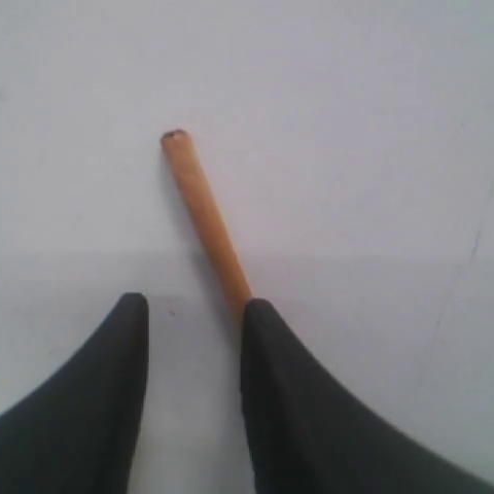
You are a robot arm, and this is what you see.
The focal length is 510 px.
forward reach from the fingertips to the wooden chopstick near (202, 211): 19 mm
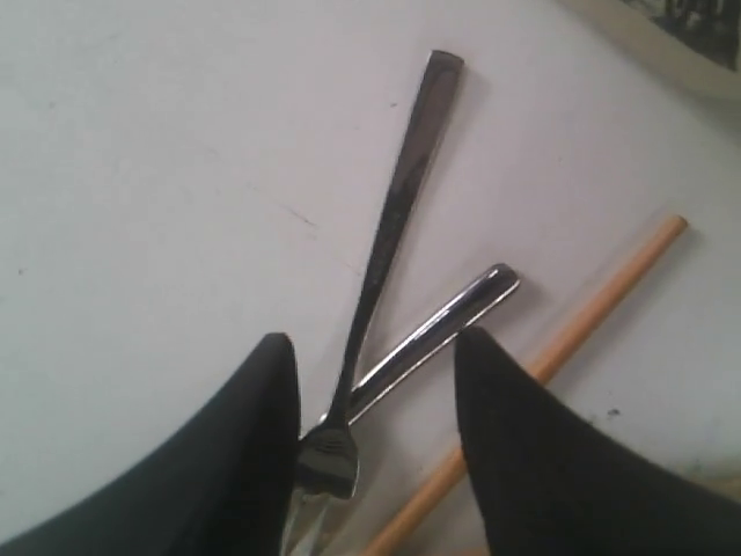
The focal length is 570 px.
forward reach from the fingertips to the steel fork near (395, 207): 57 mm
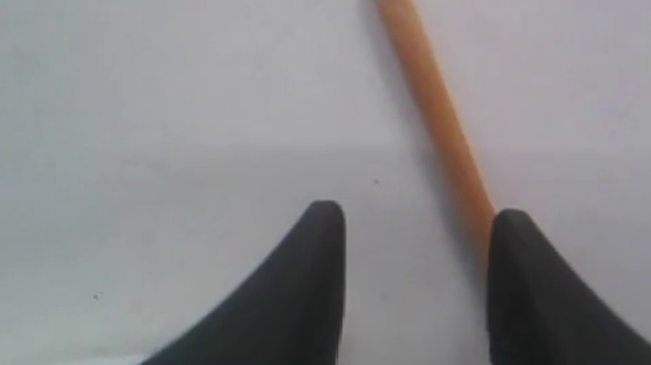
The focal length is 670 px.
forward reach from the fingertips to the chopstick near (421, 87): 31 mm
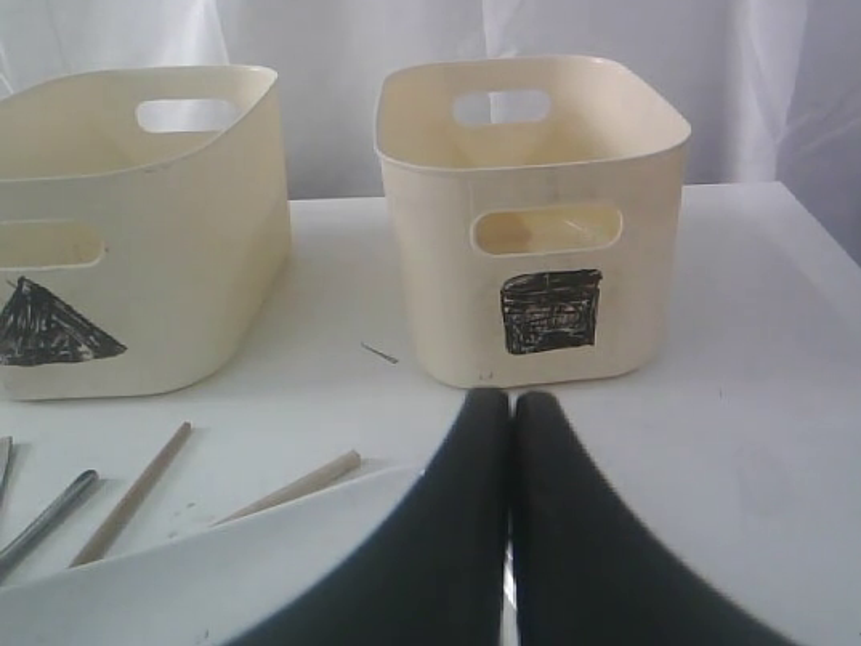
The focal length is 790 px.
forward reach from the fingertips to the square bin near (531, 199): 261 mm
